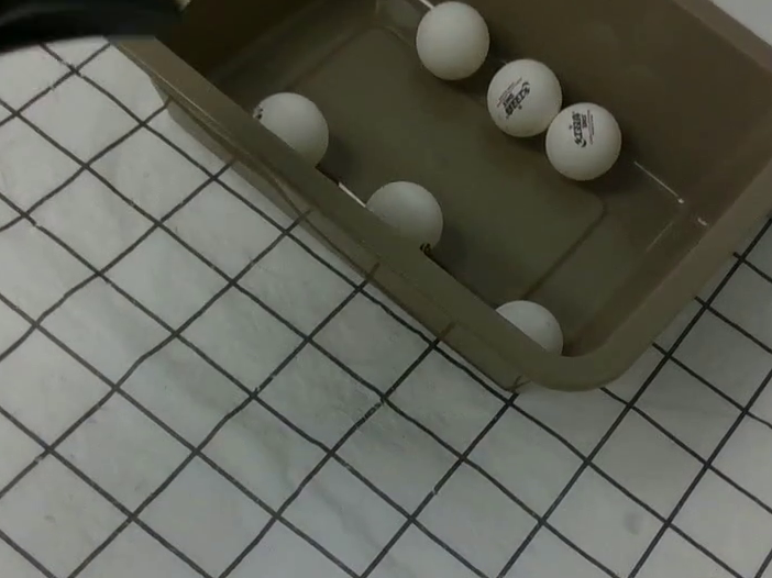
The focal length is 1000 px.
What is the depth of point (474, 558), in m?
0.464
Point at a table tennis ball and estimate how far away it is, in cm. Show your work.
Pixel: (581, 139)
Edge pixels: (562, 174), (605, 109)
Size in the image = √((605 − 562)² + (174 − 109)²) = 78 px
Actual size ≈ 4.1 cm
Distance from the camera = focal length × actual size ÷ size in the image = 1000 × 4.1 ÷ 78 = 52.6 cm
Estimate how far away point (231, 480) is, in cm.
45.7
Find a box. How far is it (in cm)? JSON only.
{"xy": [606, 248], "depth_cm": 53.9}
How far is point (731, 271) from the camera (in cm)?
55.6
